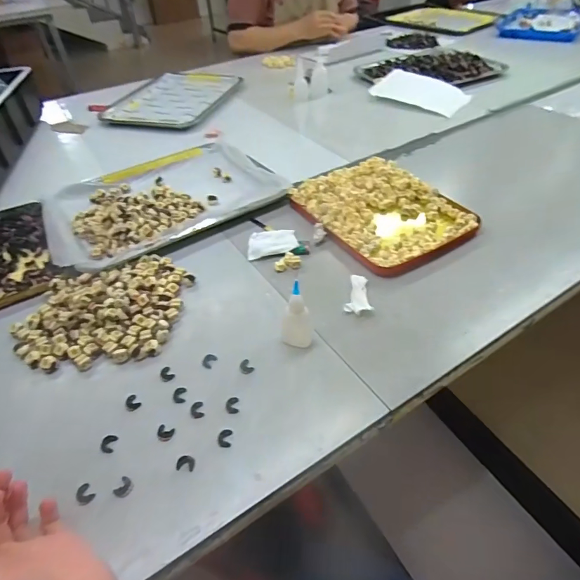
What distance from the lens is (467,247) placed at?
0.553m

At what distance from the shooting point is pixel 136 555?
31.2 cm

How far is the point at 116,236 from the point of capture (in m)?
0.594

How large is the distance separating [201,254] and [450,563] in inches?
43.60

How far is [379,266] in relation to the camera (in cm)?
52.8

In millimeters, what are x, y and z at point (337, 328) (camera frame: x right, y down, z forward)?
(56, 45, 473)

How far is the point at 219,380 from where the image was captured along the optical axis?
42.7cm

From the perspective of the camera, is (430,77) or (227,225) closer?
(227,225)

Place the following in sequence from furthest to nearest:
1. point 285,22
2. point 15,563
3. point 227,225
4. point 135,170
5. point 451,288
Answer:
1. point 285,22
2. point 135,170
3. point 227,225
4. point 451,288
5. point 15,563

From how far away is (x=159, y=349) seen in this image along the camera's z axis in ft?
1.504

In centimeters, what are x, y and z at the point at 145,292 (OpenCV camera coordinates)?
(-18.1, 0.3, 50.5)

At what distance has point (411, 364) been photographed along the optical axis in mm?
437

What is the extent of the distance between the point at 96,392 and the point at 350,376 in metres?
0.268

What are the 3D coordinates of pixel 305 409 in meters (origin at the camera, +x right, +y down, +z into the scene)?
(0.015, 0.119, 0.402)

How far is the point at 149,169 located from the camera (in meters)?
0.767

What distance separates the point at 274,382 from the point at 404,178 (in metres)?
0.425

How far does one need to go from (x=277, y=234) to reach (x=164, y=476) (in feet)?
1.178

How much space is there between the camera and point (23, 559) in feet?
0.906

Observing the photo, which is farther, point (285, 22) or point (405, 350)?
point (285, 22)

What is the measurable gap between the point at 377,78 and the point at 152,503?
107.4cm

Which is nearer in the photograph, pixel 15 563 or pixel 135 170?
pixel 15 563

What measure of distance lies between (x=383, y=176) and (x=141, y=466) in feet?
1.802

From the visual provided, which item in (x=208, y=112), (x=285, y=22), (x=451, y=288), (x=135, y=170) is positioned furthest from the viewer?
(x=285, y=22)
